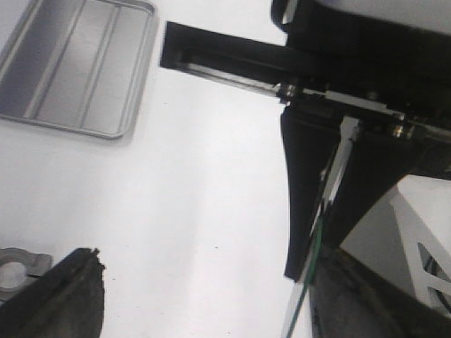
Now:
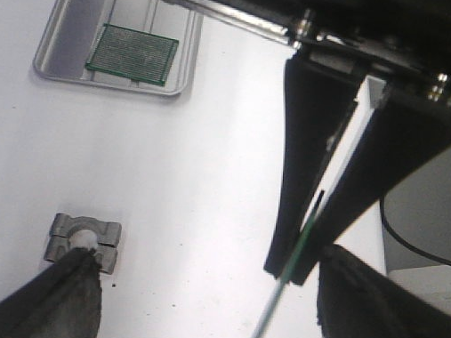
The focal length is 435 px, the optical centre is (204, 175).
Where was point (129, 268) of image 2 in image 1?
hidden
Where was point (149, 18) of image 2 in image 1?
[96, 68]
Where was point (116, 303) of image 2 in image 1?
hidden
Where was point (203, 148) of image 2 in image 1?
[141, 187]
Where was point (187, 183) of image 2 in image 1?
[123, 220]
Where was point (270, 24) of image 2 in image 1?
moved
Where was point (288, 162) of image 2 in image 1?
moved
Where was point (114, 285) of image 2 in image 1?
hidden
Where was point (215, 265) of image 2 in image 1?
[147, 300]
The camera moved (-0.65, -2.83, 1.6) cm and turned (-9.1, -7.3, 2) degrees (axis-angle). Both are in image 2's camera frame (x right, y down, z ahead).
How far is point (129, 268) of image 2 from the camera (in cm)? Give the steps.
Same point in image 1: hidden, so can't triangulate
Estimated depth: about 34.2 cm
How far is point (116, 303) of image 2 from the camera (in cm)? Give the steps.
Same point in image 1: hidden, so can't triangulate
Estimated depth: about 33.0 cm
